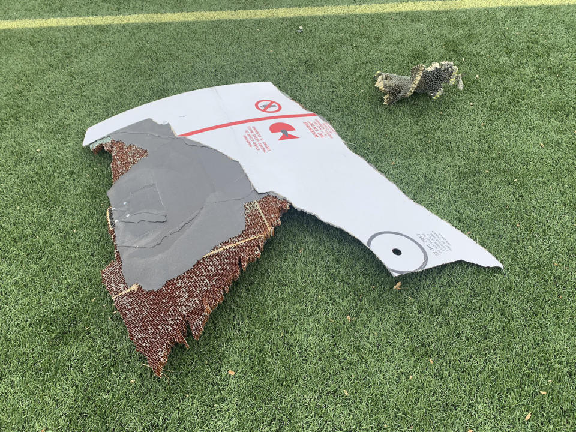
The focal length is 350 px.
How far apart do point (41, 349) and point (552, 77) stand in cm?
302

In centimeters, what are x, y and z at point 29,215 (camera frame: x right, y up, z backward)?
(-112, 0, -153)

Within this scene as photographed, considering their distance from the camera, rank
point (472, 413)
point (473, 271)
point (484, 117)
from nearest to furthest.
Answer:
1. point (472, 413)
2. point (473, 271)
3. point (484, 117)

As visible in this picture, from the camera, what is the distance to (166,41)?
8.22 ft

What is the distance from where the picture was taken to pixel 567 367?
1175 millimetres

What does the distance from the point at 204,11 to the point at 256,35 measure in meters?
0.55

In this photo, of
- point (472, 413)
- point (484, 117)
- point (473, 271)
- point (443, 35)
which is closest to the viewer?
point (472, 413)

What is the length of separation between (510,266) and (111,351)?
1521 millimetres

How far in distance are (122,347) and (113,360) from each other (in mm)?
45

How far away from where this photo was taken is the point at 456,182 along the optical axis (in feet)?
5.59

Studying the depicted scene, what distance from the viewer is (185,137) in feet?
5.62

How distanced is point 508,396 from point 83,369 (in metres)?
1.37

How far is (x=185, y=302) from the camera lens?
120 cm

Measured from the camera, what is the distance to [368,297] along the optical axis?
52.0 inches

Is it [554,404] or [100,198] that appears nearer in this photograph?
[554,404]

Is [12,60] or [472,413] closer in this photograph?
[472,413]

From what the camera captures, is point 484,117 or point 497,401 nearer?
point 497,401

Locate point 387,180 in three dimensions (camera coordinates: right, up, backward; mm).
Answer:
(464, 163, -1633)

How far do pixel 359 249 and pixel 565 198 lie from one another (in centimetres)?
102

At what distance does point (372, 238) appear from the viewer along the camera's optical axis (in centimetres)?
139

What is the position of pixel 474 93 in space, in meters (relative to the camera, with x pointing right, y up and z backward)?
(1.14, 0.75, -2.15)

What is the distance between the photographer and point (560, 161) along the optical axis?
178cm

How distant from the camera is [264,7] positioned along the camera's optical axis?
285 cm
